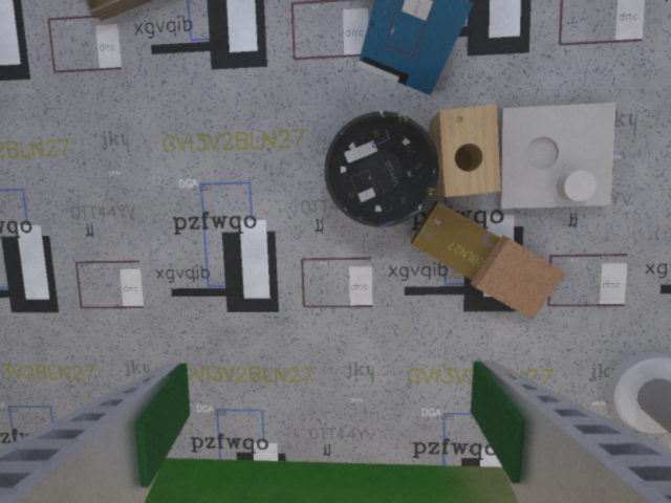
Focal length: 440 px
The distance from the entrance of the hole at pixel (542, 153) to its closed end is 0.5 cm.
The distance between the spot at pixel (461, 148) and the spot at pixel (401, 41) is 12.5 cm.
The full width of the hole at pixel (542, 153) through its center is 3.4 cm.
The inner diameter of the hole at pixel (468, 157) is 2.6 cm.
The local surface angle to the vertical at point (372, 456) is 90 degrees.
